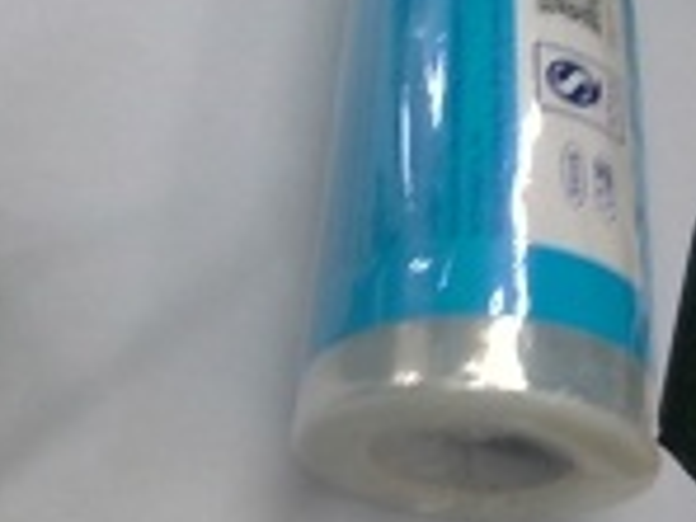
What is the distance between pixel 472,58 and pixel 77,110, measured point to point?
A) 0.06 m
B) 0.09 m
B
If I drew a straight line from pixel 25,171 to pixel 463,411, how long would it be?
A) 0.08 m
B) 0.11 m
B
So how far away from us is pixel 463,411 in this picture?
A) 0.30 m
B) 0.58 m
C) 0.16 m
D) 0.08 m
C
What is the distance between the camera and pixel 77,110?
A) 0.15 m
B) 0.07 m
C) 0.10 m
D) 0.23 m
D
Quick one: pixel 552,392 or pixel 472,58, which is farther out from the camera?
A) pixel 472,58
B) pixel 552,392
A
